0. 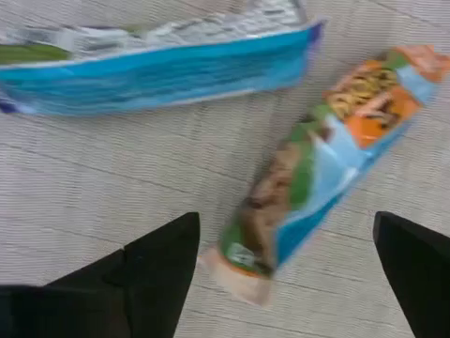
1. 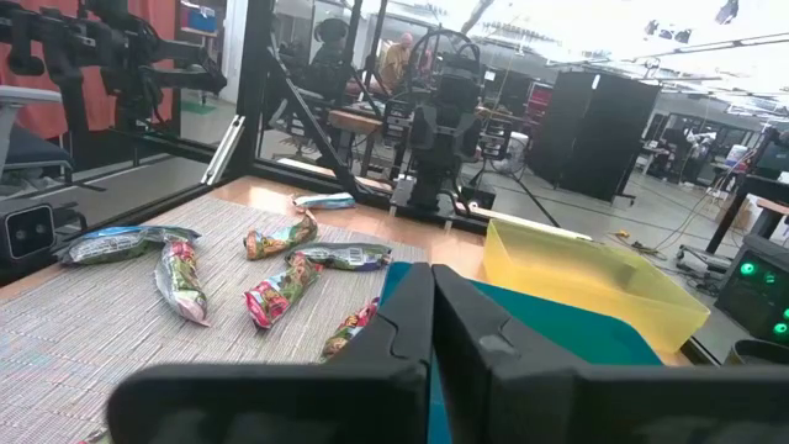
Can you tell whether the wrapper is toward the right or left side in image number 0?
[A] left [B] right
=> [B]
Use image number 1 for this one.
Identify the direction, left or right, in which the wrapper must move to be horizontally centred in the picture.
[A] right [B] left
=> [A]
